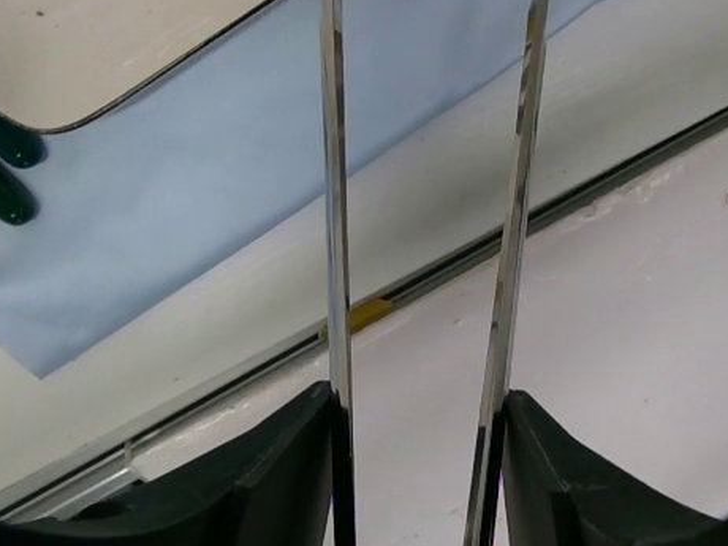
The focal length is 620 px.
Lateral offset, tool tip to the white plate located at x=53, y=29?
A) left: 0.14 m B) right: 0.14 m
A

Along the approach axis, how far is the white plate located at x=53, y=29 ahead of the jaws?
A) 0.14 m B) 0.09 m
A

